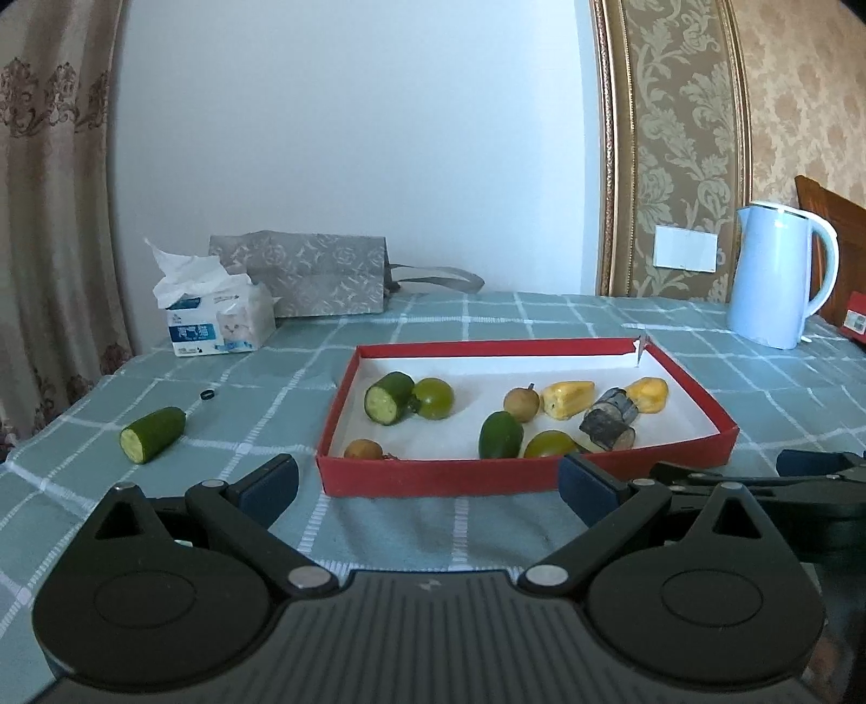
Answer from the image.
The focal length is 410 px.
Prompt: Which side of the round green fruit at (435, 398), left or right from the camera's view, is nearer to the tissue pack for a hand to reach in?
Response: Left

Prompt: To push the tissue pack toward the round green fruit at (435, 398), should I put my hand on the right or left side of the tissue pack, as seen from the camera?
Response: Left

Prompt: If the gripper is at the image centre, which way, left or right, must it move in the image to reach the grey patterned paper bag at (303, 282)?
Response: Left

Prompt: Turning the picture 90 degrees anticlockwise into portrait, which half would hold the grey patterned paper bag at (303, 282), the top or bottom?
Response: Bottom

